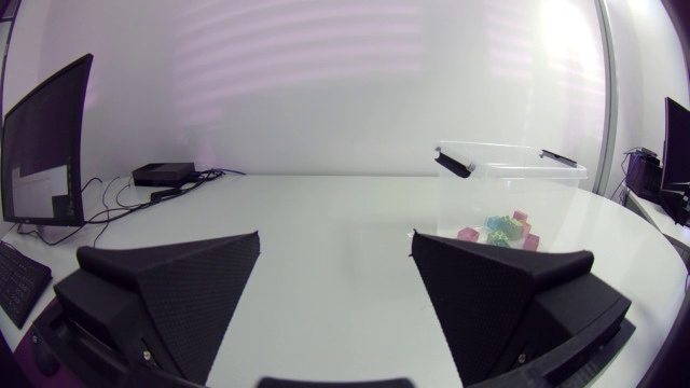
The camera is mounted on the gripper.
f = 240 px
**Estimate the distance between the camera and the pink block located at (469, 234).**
about 332 millimetres

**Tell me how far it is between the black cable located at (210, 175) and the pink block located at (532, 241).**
about 920 millimetres

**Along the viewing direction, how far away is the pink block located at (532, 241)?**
about 318 millimetres

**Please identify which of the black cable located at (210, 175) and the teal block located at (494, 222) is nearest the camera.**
the teal block

